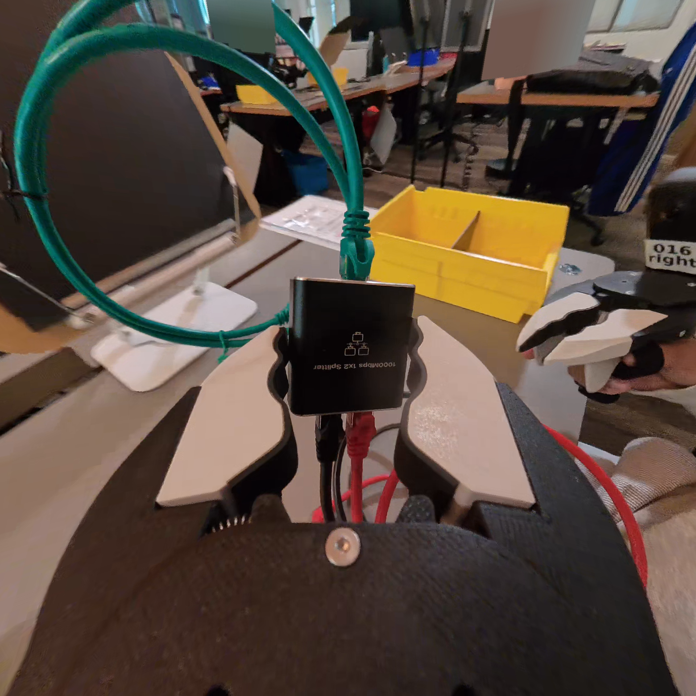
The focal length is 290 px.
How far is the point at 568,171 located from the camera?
5.971 ft

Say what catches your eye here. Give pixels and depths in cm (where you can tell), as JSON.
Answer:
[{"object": "red cord", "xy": [359, 436]}, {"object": "green cord", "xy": [354, 248]}, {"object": "small black switch", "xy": [350, 361], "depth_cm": 12.4}, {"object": "black cord", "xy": [327, 436]}, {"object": "yellow bin", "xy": [471, 248]}]

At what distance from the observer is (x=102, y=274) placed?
310mm

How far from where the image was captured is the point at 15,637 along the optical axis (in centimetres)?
23.8

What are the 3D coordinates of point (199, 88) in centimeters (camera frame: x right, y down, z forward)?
(-180.8, -315.7, 354.9)

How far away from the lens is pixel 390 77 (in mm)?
3024

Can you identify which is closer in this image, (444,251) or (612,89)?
(444,251)

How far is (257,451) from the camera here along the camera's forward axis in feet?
0.231

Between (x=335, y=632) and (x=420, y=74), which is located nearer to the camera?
(x=335, y=632)

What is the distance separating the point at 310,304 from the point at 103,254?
1.056 feet

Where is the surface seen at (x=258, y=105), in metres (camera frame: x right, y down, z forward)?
(-0.643, -1.747, 2.102)

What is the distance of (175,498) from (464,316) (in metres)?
0.471

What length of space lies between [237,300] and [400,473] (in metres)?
0.514

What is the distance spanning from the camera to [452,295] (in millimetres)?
474

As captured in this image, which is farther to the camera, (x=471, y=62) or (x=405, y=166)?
(x=405, y=166)

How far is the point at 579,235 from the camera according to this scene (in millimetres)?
1997

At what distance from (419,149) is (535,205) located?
12.340 ft

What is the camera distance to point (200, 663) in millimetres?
39
